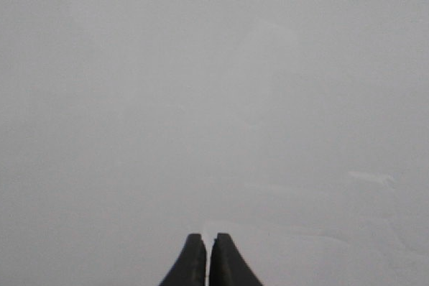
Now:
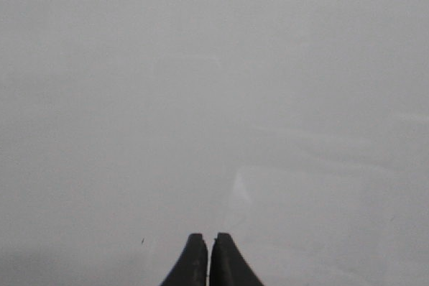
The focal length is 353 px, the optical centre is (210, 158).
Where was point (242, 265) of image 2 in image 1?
on the gripper
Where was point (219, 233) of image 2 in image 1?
on the gripper
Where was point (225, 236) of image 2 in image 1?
on the gripper
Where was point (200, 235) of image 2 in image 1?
on the gripper
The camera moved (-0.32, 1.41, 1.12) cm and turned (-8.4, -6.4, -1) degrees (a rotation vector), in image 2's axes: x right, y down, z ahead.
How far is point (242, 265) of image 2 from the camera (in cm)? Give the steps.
Match in image 1: it moves with the camera, so can't triangulate
Estimated depth ≈ 9.3 cm
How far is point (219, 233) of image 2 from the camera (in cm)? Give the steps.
Match in image 1: it moves with the camera, so can't triangulate
Estimated depth ≈ 11.3 cm
